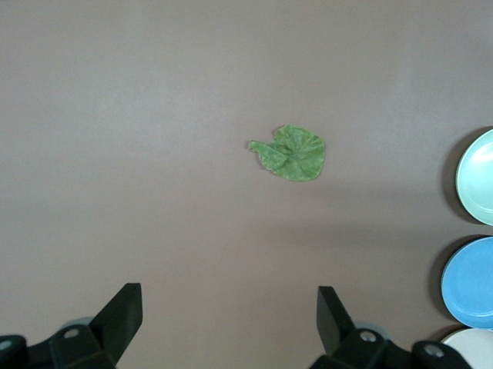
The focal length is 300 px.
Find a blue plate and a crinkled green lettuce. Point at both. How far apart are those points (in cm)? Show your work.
Blue plate: at (467, 273), depth ≈ 60.6 cm
Crinkled green lettuce: at (295, 155), depth ≈ 58.4 cm
Offset across the image ≈ 43.0 cm
Depth offset = 60.6 − 58.4 = 2.2 cm
Straight-line distance = √(offset across the image² + depth offset²) = √(43.0² + 2.2²) = 43.1 cm
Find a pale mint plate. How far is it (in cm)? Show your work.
Position in the image: (474, 171)
Edge pixels: (474, 141), (474, 217)
Apparent span = 217 − 141 = 76 px
Physical span ≈ 14.7 cm
Depth = focal length × physical span ÷ apparent span = 300 × 14.7 ÷ 76 = 58.0 cm
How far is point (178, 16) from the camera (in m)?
0.556
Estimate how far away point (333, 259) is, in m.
0.613
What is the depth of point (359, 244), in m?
0.609
